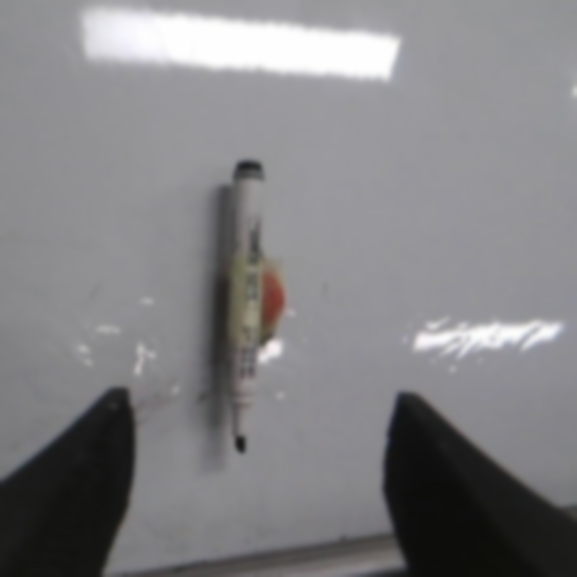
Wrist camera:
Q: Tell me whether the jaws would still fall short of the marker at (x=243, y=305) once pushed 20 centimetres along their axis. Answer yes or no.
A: No
